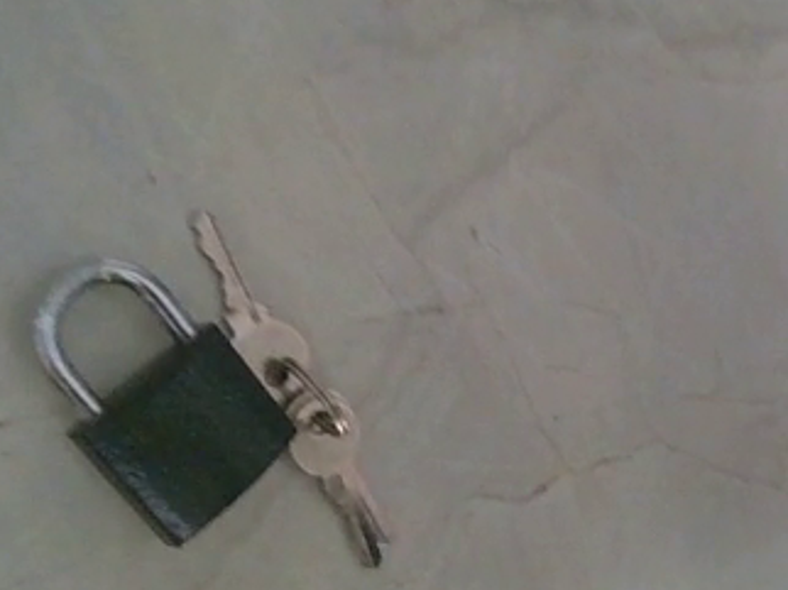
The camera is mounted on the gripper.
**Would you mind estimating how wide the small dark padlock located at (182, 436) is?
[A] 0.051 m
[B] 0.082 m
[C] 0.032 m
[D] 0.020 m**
[C] 0.032 m

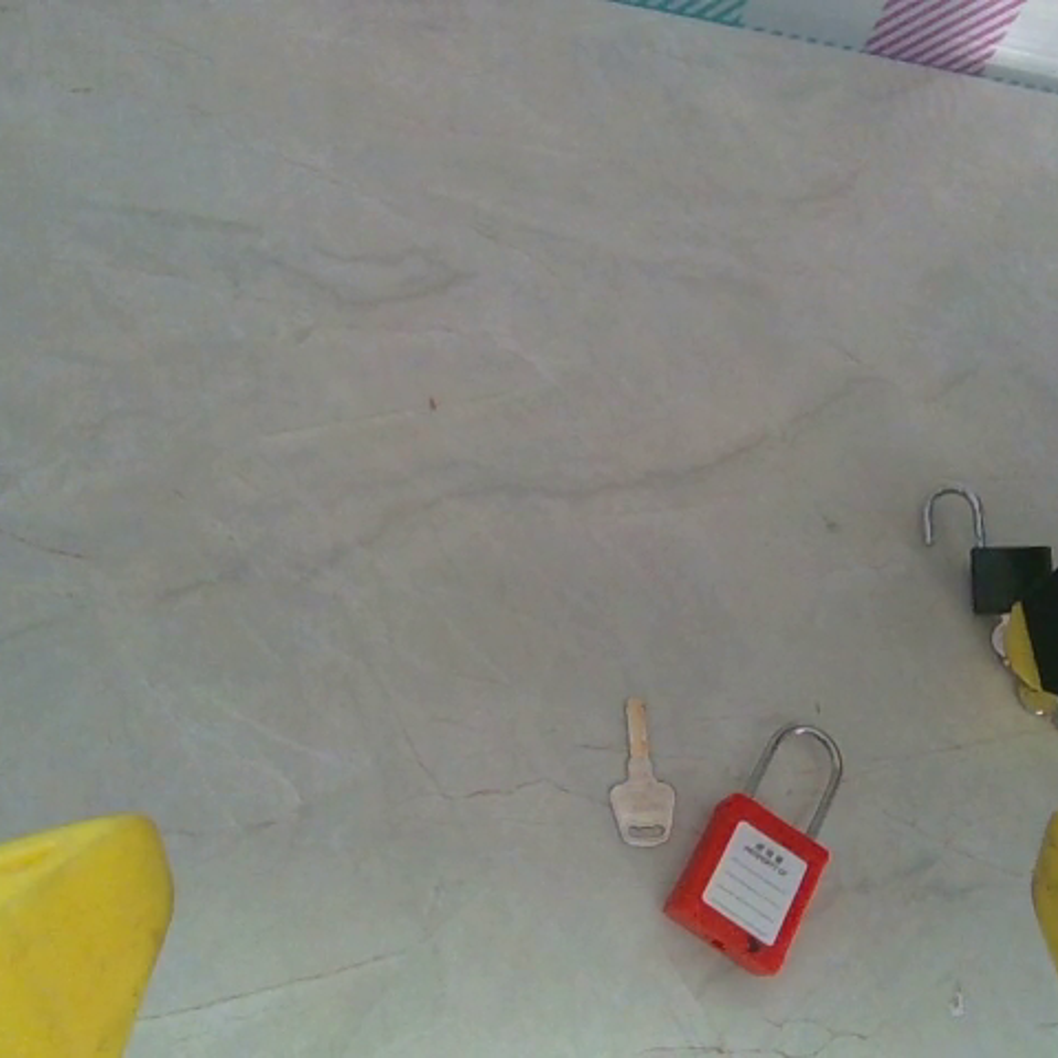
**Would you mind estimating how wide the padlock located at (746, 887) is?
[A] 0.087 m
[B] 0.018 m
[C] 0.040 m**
[C] 0.040 m

